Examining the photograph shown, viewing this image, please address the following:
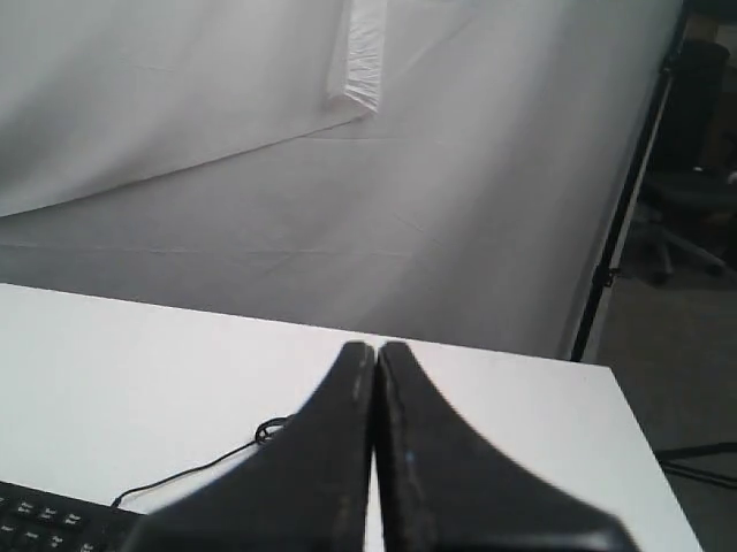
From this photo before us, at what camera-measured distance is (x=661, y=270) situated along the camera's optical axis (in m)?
2.892

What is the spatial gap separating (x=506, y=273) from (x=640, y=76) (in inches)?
17.51

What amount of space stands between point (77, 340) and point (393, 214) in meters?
0.641

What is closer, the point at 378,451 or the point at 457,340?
the point at 378,451

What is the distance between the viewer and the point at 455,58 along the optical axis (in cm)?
101.9

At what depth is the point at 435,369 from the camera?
2.231 feet

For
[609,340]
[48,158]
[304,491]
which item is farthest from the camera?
[609,340]

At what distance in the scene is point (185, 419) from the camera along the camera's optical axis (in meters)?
0.559

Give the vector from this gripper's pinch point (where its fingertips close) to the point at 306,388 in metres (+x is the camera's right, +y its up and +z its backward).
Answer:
(-0.068, -0.115, -0.502)

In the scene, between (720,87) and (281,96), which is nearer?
(281,96)

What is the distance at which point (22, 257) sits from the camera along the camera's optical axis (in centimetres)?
120.5

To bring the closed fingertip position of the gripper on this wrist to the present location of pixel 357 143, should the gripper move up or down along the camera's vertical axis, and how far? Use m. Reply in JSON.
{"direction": "up", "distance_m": 0.243}

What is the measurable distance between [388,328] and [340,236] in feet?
0.758

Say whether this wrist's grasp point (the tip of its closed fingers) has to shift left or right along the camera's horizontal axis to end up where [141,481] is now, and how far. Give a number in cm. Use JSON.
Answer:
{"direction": "left", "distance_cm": 19.4}

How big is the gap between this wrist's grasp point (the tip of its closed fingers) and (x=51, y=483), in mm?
467

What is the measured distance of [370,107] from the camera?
1.036 metres

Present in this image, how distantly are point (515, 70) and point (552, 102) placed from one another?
9.4 cm

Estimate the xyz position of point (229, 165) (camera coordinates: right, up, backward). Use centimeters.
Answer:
(-27.0, 17.2, -111.1)

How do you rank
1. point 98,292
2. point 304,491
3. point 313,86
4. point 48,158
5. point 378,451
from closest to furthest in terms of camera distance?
point 304,491
point 378,451
point 313,86
point 48,158
point 98,292

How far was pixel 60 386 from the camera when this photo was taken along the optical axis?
1.903ft

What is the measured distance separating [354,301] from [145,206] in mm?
470

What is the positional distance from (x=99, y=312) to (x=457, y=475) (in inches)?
28.68

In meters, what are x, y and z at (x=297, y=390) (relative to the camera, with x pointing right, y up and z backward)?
(-0.076, -0.150, -0.617)

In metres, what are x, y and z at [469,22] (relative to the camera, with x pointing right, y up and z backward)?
(0.177, 0.403, -0.998)

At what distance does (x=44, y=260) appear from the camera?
1.210 m

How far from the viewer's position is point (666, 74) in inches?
40.59

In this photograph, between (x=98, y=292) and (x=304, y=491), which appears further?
(x=98, y=292)
